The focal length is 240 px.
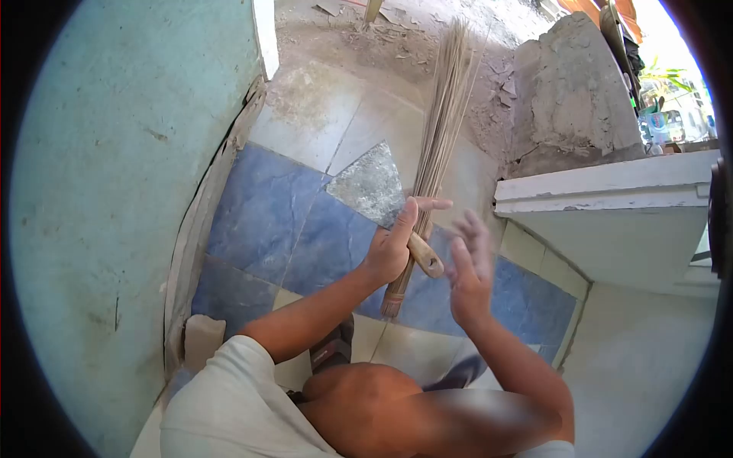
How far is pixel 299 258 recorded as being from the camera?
543 mm

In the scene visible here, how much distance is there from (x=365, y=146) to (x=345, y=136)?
59 mm

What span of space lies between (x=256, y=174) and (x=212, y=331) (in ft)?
1.285

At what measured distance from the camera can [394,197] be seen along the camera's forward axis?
0.293 m

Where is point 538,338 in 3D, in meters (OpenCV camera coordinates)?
(0.801, 0.564, 0.784)

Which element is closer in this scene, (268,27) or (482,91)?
(268,27)

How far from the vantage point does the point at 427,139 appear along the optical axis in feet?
1.025

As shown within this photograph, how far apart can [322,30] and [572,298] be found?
1.643m

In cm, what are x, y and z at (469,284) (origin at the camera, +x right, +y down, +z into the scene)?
(12.4, 8.1, 26.3)

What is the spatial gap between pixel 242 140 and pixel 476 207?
0.681 meters

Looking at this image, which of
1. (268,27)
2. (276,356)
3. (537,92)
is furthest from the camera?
(537,92)

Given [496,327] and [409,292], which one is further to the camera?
[409,292]

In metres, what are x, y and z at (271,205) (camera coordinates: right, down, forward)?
(-0.233, -0.033, 0.526)

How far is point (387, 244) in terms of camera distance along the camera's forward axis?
0.932 feet

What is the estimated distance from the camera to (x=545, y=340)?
2.638ft

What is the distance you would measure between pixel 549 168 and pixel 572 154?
8.9cm

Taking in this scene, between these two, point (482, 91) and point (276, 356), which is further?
point (482, 91)

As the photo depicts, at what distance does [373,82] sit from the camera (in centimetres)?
59.1

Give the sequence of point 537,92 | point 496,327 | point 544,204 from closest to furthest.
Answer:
point 496,327 < point 544,204 < point 537,92

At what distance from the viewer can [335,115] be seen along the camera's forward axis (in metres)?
0.569

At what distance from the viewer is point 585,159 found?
399 mm

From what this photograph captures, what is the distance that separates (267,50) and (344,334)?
0.711 m

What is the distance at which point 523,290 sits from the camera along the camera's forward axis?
0.742m
